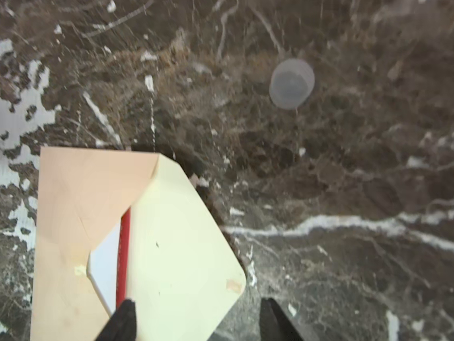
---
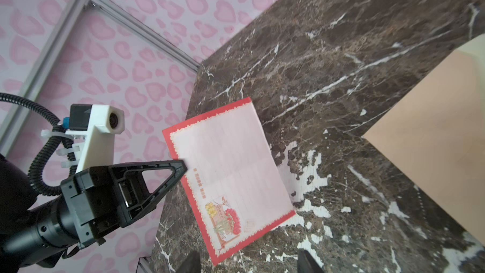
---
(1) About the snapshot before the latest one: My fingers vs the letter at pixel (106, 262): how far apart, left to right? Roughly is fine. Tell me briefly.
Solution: About 7 centimetres to the left, I think.
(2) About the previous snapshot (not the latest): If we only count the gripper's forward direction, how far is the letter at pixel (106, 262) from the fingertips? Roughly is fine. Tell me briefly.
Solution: 8 centimetres along the approach axis.
